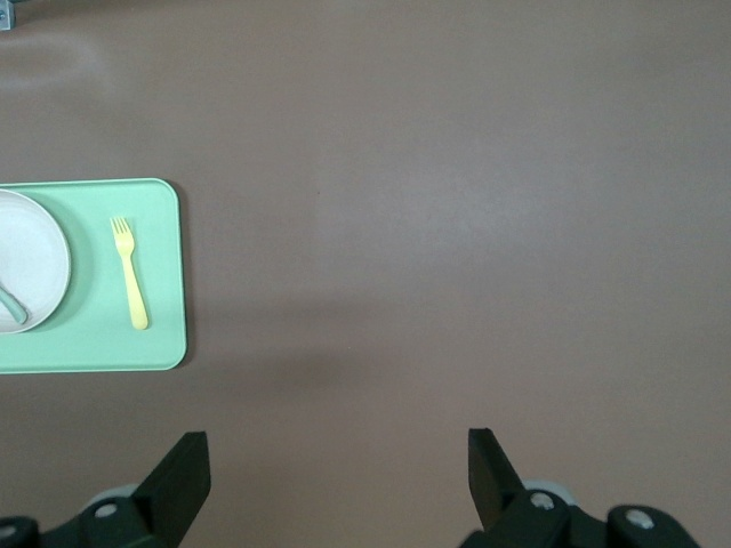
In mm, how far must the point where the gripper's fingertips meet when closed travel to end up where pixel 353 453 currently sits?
496

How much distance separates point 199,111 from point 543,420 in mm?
635

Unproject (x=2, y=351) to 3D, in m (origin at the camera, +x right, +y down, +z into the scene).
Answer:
(-0.524, 0.108, 0.627)

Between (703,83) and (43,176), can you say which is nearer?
(703,83)

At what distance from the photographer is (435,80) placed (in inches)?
22.99

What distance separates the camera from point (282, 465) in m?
0.627

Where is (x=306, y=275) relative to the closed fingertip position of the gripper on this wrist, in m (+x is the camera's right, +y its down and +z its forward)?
(-0.074, -0.060, 0.444)

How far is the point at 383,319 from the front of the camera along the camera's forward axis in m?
0.608

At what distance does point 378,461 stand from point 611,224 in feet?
1.494

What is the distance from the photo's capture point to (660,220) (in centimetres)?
58.4

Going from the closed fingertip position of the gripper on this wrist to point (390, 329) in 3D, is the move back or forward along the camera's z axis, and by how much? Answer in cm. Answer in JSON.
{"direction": "forward", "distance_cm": 44.5}

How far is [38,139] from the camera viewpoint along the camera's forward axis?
609mm

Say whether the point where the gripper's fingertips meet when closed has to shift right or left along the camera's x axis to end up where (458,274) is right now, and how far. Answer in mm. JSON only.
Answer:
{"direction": "right", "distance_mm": 133}

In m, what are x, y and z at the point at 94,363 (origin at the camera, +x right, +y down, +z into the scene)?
(-0.390, 0.125, 0.623)

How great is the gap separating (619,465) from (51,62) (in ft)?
3.155

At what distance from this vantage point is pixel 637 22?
0.569 metres

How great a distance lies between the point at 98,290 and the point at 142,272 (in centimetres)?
6.9

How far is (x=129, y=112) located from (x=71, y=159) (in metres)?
0.106

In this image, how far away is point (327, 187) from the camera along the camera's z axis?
599 mm

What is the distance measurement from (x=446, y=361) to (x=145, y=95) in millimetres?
550

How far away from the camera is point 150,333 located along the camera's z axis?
0.617 m

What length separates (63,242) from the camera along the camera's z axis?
2.002 feet

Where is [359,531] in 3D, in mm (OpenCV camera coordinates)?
(-13, 366, 629)
